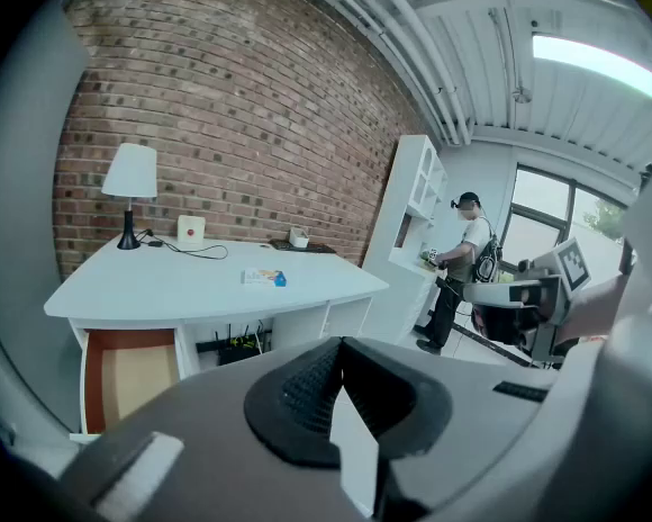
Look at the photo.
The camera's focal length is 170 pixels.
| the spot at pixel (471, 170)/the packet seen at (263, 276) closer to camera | packet seen at (263, 276) |
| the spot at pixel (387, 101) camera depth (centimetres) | 109.0 |
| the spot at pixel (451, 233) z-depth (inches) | 75.0 |
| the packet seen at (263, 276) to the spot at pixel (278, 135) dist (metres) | 0.776 |
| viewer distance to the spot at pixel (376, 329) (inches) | 58.6 |
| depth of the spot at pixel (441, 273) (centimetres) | 137.1 |
